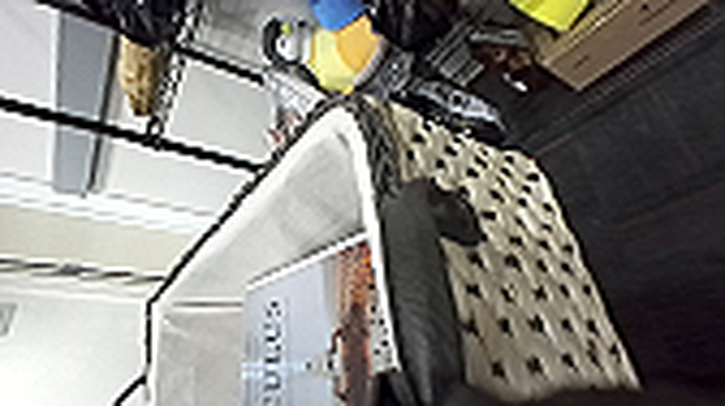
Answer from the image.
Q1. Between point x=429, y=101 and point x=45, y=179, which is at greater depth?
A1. Point x=45, y=179, I'd say.

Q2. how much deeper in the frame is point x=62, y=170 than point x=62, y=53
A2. 35.0 centimetres behind.

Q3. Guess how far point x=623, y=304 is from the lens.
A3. Estimated at 85.8 centimetres.

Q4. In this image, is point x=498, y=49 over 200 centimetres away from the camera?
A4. Nope

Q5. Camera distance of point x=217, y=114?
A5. The depth is 141.5 centimetres.

